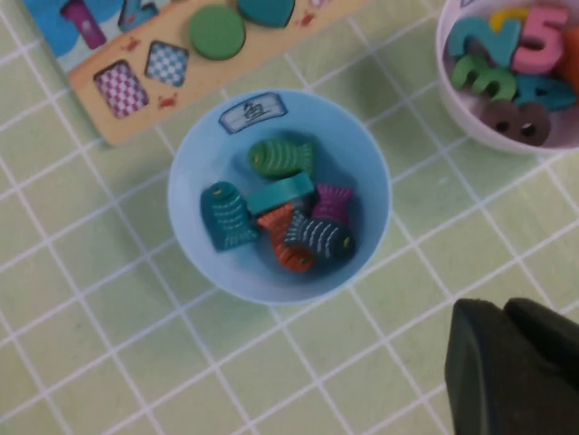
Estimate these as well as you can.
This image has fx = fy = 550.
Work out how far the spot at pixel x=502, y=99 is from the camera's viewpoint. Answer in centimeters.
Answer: 32.9 centimeters
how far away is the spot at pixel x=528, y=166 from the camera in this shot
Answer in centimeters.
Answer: 33.2 centimeters
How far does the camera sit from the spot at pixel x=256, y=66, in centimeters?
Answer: 34.9 centimeters
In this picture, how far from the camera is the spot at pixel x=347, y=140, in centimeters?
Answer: 31.6 centimeters
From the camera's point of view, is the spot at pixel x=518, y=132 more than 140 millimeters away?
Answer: yes
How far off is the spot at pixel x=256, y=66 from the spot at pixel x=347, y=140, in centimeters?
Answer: 8.2 centimeters
